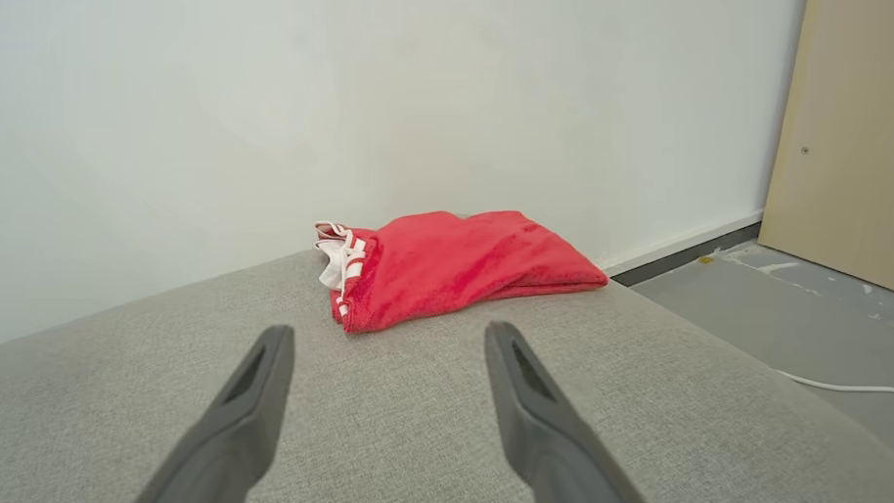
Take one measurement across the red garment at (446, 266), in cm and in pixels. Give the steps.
Actual span ≈ 18.9 cm
Endpoints: (340, 277), (581, 254)
Span in the image = √((581 - 340)² + (277 - 254)²) = 242 px
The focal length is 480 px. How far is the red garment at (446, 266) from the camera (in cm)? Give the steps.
Depth = focal length × actual span / span in the image = 480 × 18.9 / 242 = 37.5 cm
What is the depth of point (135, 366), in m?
0.343
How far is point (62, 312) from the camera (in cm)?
62.1
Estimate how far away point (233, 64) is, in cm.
57.8
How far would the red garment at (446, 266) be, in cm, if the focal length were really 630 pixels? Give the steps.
Depth = focal length × actual span / span in the image = 630 × 18.9 / 242 = 49.2 cm
